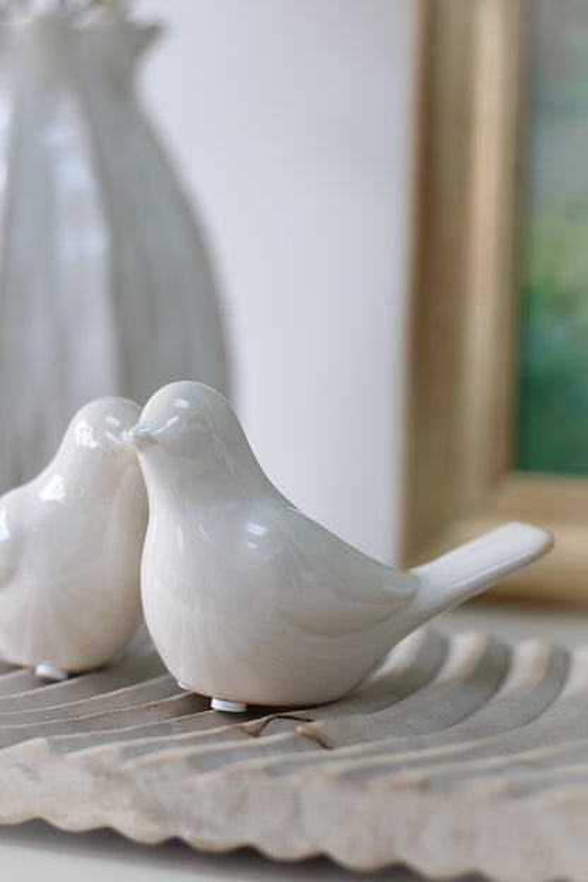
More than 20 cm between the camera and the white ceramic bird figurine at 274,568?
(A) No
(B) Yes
(B) Yes
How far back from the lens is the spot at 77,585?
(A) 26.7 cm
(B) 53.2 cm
(B) 53.2 cm
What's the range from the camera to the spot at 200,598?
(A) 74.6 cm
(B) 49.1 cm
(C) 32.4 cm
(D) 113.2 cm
(B) 49.1 cm
